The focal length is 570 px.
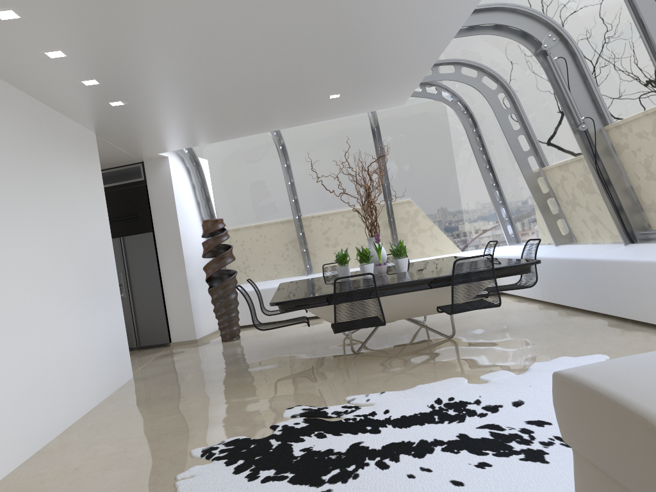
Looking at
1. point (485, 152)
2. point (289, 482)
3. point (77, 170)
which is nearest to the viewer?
point (289, 482)

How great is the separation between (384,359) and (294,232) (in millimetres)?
4493

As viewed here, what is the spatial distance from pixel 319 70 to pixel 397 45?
84 cm

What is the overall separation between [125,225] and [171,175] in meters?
1.09

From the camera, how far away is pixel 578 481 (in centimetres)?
123

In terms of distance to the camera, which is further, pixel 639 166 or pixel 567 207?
pixel 567 207

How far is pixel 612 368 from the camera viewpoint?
1.16 meters

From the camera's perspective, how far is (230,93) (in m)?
5.91

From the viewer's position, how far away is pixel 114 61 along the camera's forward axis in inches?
179

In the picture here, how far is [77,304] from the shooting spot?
5.38 meters

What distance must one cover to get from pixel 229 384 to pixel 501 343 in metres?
2.65

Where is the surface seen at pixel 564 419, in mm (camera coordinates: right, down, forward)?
(500, 368, 1201)

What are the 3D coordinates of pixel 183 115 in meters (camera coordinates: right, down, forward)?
(-1.65, -1.49, 6.50)

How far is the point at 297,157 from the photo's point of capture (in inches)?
368

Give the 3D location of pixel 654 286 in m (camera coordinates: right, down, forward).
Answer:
(2.84, 0.35, 4.94)

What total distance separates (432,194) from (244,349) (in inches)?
156

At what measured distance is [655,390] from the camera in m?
1.00

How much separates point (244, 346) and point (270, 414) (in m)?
3.47

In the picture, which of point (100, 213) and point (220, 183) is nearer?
point (100, 213)

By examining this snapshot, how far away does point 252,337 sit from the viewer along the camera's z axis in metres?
8.39

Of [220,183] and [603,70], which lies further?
[220,183]

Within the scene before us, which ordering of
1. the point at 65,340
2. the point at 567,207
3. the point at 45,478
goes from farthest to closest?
the point at 567,207 → the point at 65,340 → the point at 45,478

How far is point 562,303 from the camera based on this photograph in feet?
22.1
